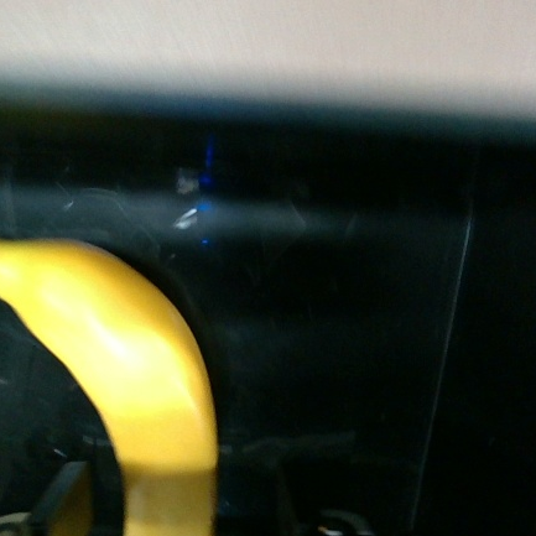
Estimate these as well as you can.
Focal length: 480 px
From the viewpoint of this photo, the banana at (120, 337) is 15.0 centimetres away.
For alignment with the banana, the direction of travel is left.
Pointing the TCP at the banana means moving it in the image up.
